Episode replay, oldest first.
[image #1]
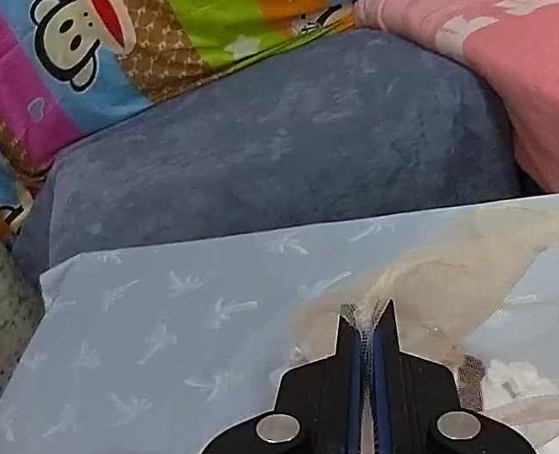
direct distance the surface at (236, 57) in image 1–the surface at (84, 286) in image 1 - 0.573 meters.
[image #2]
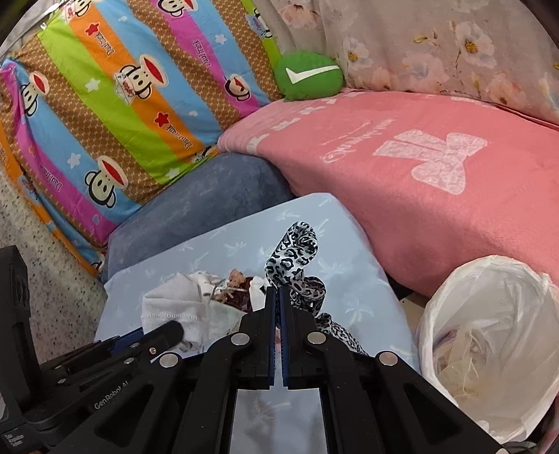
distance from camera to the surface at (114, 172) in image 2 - 0.751 meters.
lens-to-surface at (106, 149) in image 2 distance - 0.688 meters.
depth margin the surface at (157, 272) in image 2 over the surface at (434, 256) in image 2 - 0.155 meters.
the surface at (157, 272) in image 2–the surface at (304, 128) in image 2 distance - 0.610 meters.
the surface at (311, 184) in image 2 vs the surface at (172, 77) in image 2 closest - The surface at (311, 184) in image 2.
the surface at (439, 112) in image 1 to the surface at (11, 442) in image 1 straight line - 0.698 meters.
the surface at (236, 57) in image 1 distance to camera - 1.014 meters.
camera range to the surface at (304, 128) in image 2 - 0.695 meters.
